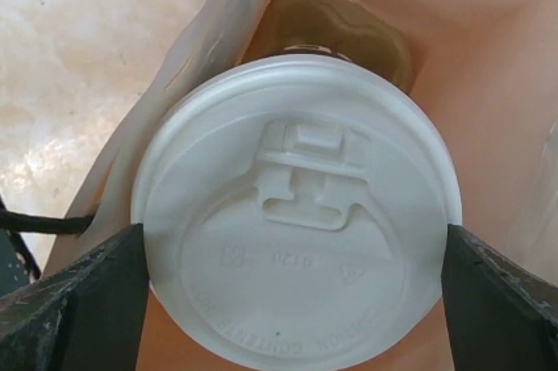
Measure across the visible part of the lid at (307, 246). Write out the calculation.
Real size ≈ 8.4 cm
Endpoints: (253, 62), (344, 367)
Size in pixels = √((344 − 253)² + (367 − 62)²) = 318 px
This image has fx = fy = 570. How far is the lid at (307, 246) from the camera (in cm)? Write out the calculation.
Depth = focal length × real size ÷ size in pixels = 570 × 8.4 ÷ 318 = 15.1 cm
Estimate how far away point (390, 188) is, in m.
0.137
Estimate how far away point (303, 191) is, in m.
0.136
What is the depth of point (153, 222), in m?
0.139
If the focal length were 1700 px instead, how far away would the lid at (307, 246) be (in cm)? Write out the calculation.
Depth = focal length × real size ÷ size in pixels = 1700 × 8.4 ÷ 318 = 44.9 cm
